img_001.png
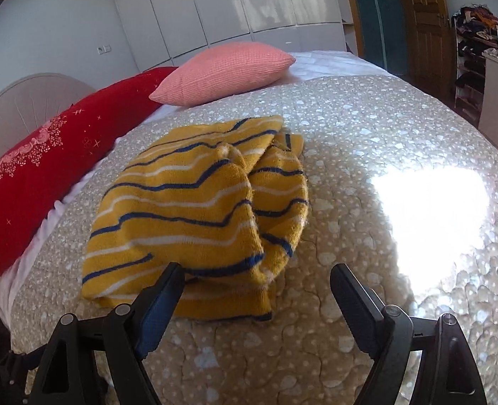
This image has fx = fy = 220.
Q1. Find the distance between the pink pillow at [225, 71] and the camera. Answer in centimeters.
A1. 50.9 cm or so.

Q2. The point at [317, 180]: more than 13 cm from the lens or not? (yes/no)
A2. Yes.

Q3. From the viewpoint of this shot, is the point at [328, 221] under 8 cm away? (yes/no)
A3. No.

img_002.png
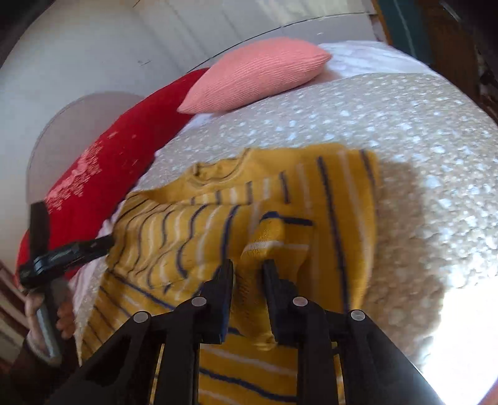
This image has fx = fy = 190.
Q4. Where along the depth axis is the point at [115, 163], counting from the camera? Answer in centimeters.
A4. I'd estimate 46.4 cm.

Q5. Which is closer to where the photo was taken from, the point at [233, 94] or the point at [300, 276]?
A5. The point at [300, 276] is in front.

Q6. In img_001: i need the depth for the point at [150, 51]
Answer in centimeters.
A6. Approximately 173.4 cm.

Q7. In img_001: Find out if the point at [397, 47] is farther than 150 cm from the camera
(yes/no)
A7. Yes.

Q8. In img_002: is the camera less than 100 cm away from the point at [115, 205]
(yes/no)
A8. Yes.

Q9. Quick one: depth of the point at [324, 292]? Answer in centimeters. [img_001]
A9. Roughly 14.1 cm.

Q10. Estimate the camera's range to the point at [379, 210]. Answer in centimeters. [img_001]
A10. Depth: 17.5 cm.

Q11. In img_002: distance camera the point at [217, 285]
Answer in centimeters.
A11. Close to 8.9 cm.

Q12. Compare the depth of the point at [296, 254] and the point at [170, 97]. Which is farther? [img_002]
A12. The farther one is the point at [170, 97].

